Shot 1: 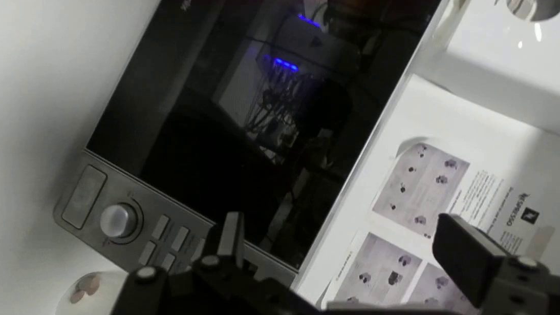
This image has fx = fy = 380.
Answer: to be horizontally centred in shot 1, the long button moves right.
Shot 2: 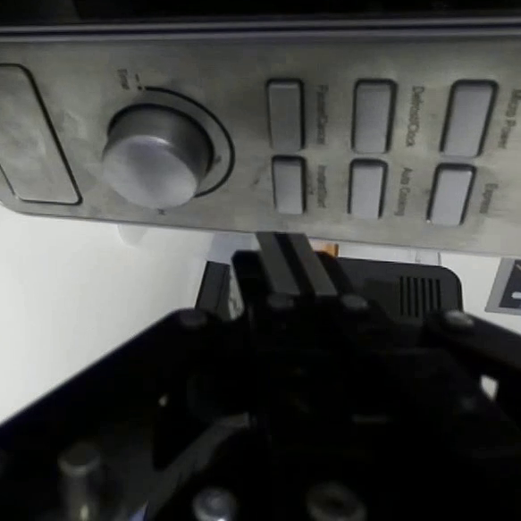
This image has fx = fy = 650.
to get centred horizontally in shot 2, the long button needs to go left.
